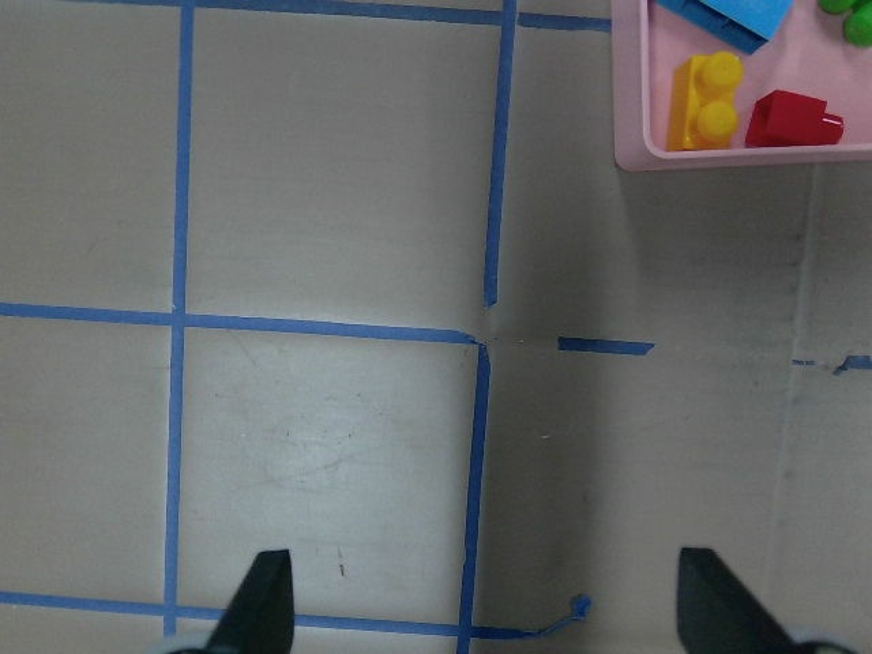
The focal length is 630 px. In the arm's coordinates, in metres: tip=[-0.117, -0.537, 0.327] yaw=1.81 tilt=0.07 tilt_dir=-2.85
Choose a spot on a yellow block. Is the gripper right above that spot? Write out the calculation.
Yellow block: at (703, 119)
Going straight down, the gripper lands at: (461, 382)
Error right in the picture ≈ 0.165 m
Error up in the picture ≈ 0.181 m
Picture right, in the arm's axes = (cos(yaw), sin(yaw)) = (cos(1.81), sin(1.81)) = (-0.237, 0.972)
Picture up, in the arm's axes = (-sin(yaw), cos(yaw)) = (-0.972, -0.237)
Move = error right · picture right + error up · picture up = 0.165 · (-0.237, 0.972) + 0.181 · (-0.972, -0.237) = (-0.215, 0.117) m
New position = tip + move = (-0.117, -0.537) + (-0.215, 0.117) = (-0.332, -0.420) m
Length of the move = √((-0.215)² + 0.117²) = 0.245 m
Lined up (within 0.02 m)? 0.245 ≥ 0.02, so no
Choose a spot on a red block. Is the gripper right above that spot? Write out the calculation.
Red block: at (785, 119)
Going straight down, the gripper lands at: (461, 382)
Error right in the picture ≈ 0.231 m
Error up in the picture ≈ 0.186 m
Picture right, in the arm's axes = (cos(yaw), sin(yaw)) = (cos(1.81), sin(1.81)) = (-0.237, 0.972)
Picture up, in the arm's axes = (-sin(yaw), cos(yaw)) = (-0.972, -0.237)
Move = error right · picture right + error up · picture up = 0.231 · (-0.237, 0.972) + 0.186 · (-0.972, -0.237) = (-0.236, 0.180) m
New position = tip + move = (-0.117, -0.537) + (-0.236, 0.180) = (-0.353, -0.357) m
Length of the move = √((-0.236)² + 0.180²) = 0.297 m
Lined up (within 0.02 m)? 0.297 ≥ 0.02, so no
